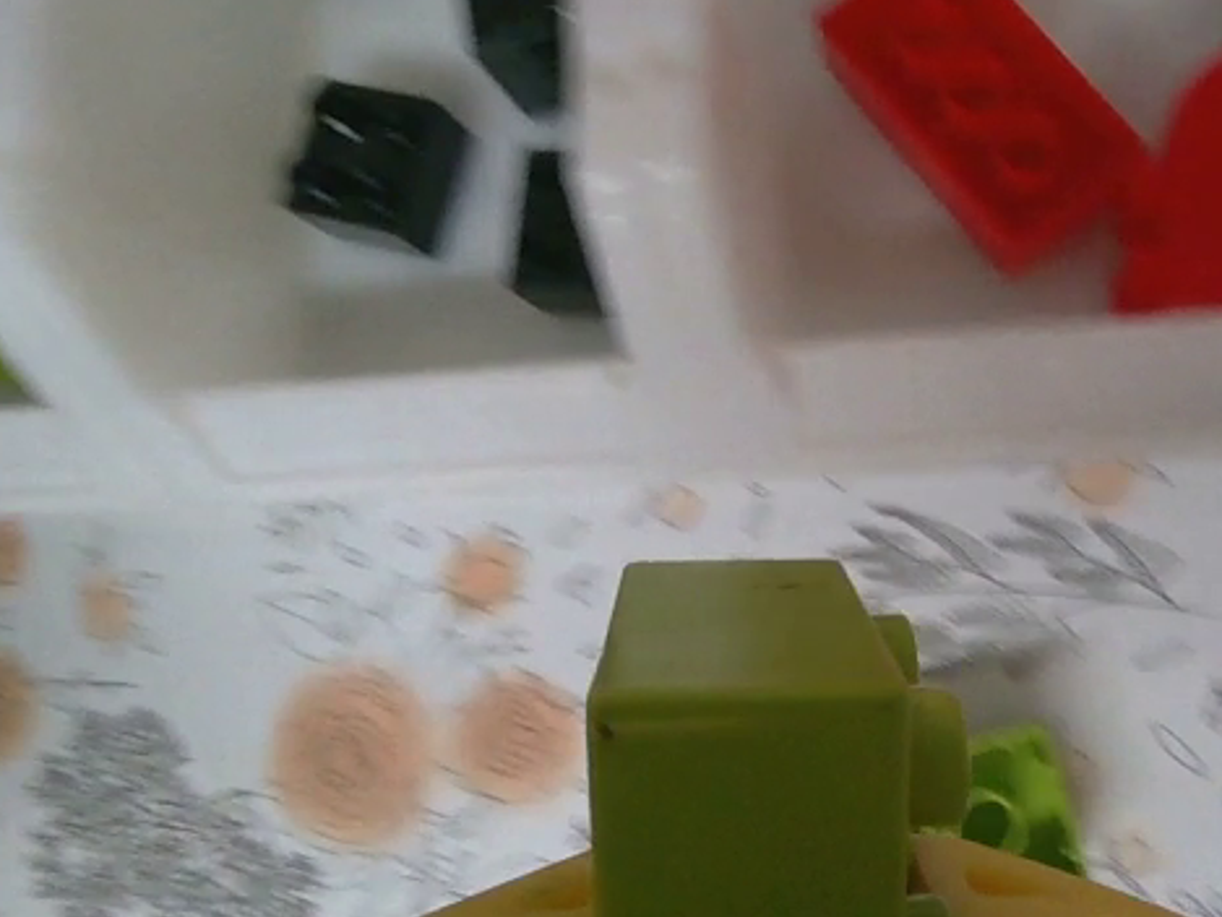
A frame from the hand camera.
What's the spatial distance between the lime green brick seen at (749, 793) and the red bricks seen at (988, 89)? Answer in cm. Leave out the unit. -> 17.2
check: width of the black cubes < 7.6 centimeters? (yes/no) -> Yes.
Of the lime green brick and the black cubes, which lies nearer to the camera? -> lime green brick
